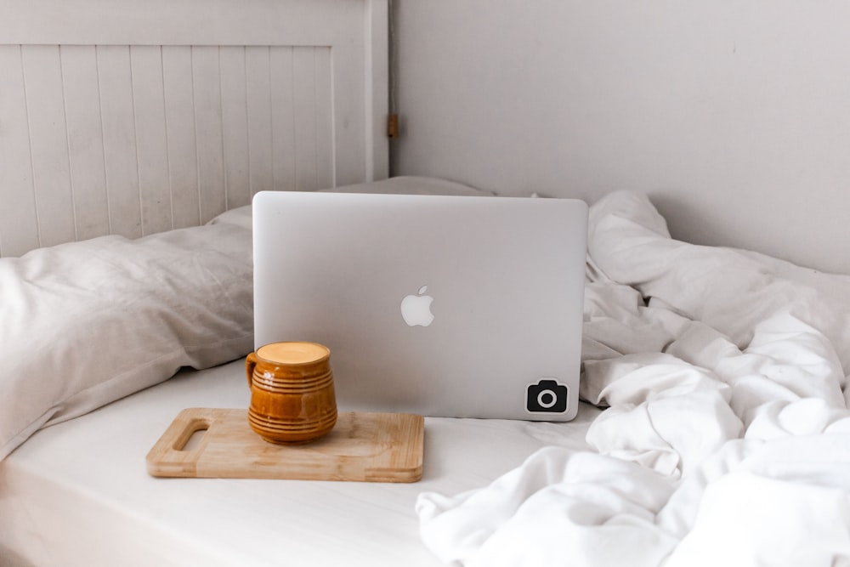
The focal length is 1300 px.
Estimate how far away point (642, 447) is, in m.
1.290
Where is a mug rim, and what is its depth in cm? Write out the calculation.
Pixel: (295, 364)
Opposite edges: (254, 354), (330, 353)
Span in pixels = sqrt((330 - 254)^2 + (354 - 353)^2) = 76 px
Physical span: about 7.6 cm
Depth = focal length * physical span / span in pixels = 1300 * 7.6 / 76 = 130.0 cm
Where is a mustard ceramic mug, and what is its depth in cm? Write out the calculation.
Pixel: (291, 392)
Opposite edges: (286, 342), (296, 442)
Span in pixels = sqrt((296 - 286)^2 + (442 - 342)^2) = 100 px
Physical span: about 10.0 cm
Depth = focal length * physical span / span in pixels = 1300 * 10.0 / 100 = 130.0 cm
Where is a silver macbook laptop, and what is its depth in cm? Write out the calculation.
Pixel: (428, 298)
Opposite edges: (255, 260), (579, 329)
Span in pixels = sqrt((579 - 255)^2 + (329 - 260)^2) = 331 px
Physical span: about 35.2 cm
Depth = focal length * physical span / span in pixels = 1300 * 35.2 / 331 = 138.2 cm
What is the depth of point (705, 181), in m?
2.020
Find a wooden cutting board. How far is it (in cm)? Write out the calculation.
Pixel: (303, 462)
Opposite edges: (152, 449), (420, 449)
Span in pixels = 420 - 152 = 268 px
Physical span: about 26.8 cm
Depth = focal length * physical span / span in pixels = 1300 * 26.8 / 268 = 130.0 cm
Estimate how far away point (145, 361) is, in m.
1.485
